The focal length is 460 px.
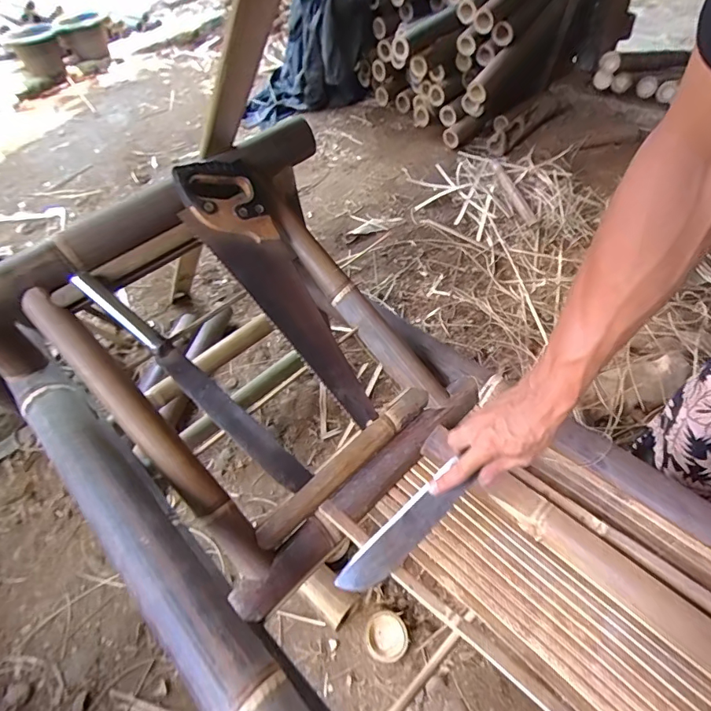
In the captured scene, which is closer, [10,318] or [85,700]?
[10,318]

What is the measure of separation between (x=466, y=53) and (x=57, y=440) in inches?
71.68

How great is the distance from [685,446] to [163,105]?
2533 millimetres

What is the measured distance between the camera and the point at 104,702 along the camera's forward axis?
0.798 m

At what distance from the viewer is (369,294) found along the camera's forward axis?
1.403 m

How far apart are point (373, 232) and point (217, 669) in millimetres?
1386

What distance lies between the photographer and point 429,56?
163.9 centimetres

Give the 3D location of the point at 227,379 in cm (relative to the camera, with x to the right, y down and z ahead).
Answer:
(-33.9, 6.4, 121.8)

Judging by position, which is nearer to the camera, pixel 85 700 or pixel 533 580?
pixel 533 580

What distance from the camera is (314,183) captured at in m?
1.759

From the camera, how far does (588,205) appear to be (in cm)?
153.1

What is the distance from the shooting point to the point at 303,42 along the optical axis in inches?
80.12

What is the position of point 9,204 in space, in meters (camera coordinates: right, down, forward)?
(-1.317, -0.574, 1.748)

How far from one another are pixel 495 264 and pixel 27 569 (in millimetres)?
1408

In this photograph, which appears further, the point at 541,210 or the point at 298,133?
the point at 541,210

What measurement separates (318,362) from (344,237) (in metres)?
0.972

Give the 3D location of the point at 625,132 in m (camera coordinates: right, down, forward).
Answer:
(1.044, -0.862, 1.773)

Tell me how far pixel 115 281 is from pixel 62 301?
2.80 inches

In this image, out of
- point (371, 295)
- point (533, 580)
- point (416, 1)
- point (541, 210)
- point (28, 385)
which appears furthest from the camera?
point (416, 1)

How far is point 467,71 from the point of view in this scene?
171.0cm

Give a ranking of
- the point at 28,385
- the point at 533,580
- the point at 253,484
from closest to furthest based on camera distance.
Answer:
the point at 533,580
the point at 28,385
the point at 253,484

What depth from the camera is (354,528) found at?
520 mm

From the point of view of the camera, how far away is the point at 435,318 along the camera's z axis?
1.298 meters
